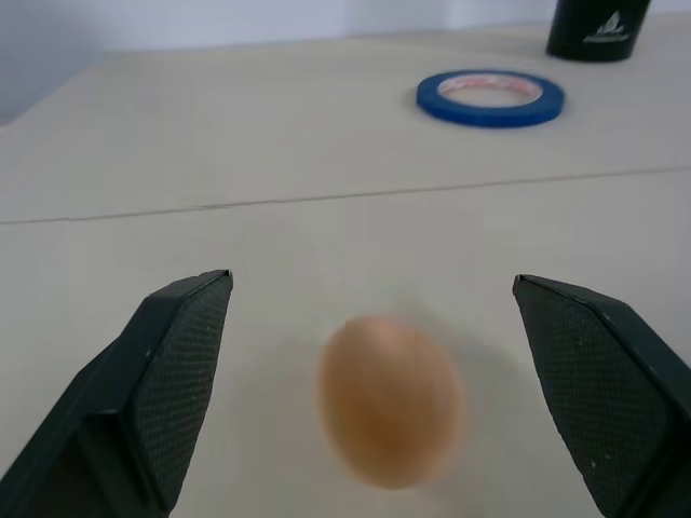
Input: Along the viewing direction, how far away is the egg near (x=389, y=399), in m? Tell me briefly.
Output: 0.128 metres from the camera.
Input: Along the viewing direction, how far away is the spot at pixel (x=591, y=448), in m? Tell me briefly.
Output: 0.072 metres from the camera.
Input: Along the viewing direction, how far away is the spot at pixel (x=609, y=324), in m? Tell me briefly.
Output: 0.070 metres from the camera.
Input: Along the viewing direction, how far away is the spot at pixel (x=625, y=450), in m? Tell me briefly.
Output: 0.064 metres from the camera.
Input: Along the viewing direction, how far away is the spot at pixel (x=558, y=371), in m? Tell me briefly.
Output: 0.082 metres from the camera.
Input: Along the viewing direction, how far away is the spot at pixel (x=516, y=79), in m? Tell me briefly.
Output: 0.362 metres from the camera.
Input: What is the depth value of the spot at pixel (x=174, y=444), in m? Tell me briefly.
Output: It's 0.069 metres away.
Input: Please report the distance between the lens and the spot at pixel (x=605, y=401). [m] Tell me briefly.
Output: Depth: 0.069 metres.
